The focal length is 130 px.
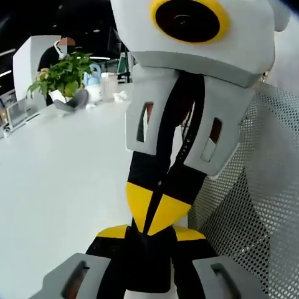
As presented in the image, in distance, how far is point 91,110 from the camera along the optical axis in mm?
489

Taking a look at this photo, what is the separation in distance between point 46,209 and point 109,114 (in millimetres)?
354

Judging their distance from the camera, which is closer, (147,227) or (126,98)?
(147,227)

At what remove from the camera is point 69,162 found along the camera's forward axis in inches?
8.52

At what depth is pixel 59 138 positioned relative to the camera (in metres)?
0.310

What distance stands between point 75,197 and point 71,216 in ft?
0.098

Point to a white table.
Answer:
(40,187)

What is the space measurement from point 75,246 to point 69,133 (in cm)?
31.4

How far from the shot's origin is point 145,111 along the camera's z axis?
0.279 ft

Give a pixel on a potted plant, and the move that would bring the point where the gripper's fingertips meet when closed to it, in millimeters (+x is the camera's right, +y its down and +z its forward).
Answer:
[65, 75], offset (-394, -421, 332)

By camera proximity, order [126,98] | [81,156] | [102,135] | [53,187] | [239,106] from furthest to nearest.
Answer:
[126,98], [102,135], [81,156], [53,187], [239,106]

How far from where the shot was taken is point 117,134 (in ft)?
0.972

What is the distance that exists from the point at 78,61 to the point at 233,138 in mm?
703

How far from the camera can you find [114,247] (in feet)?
0.197

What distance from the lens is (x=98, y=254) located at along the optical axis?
2.01 inches

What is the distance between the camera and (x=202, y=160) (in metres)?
0.070

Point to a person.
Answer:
(62, 49)

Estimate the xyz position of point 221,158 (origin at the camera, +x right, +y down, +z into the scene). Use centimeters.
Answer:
(4.1, 0.5, 6.7)

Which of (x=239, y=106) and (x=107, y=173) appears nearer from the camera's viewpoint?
(x=239, y=106)

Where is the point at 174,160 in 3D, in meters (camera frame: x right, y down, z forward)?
(0.041, 0.019, 0.216)
